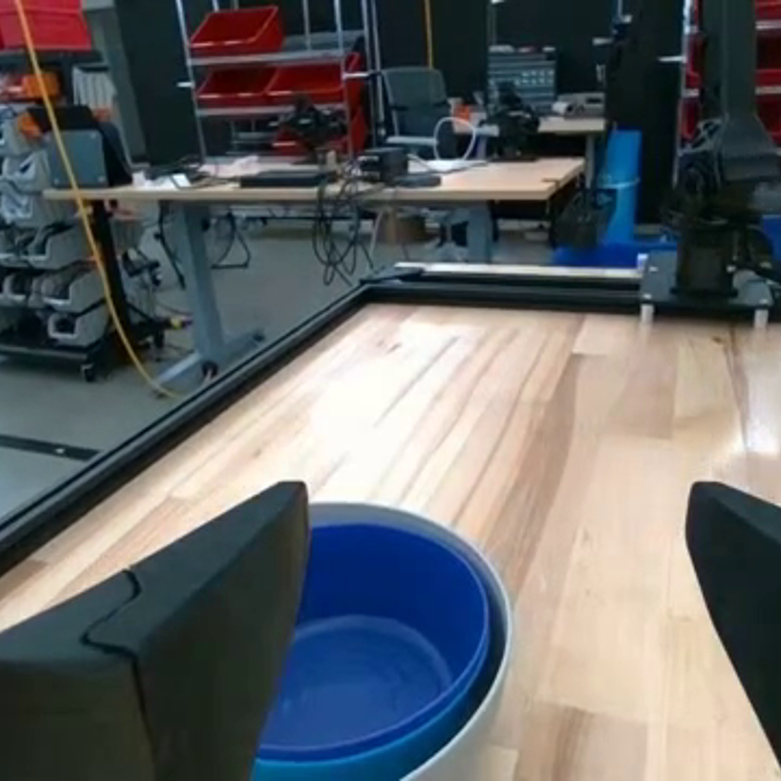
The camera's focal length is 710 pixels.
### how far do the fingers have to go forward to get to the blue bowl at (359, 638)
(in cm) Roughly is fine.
Along the tool axis, the blue bowl at (359, 638) sits beyond the tool tip by 16 centimeters.

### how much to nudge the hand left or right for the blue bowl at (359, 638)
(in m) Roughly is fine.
Lining my fingers up with the blue bowl at (359, 638) takes a sideways move of 0.05 meters to the left.

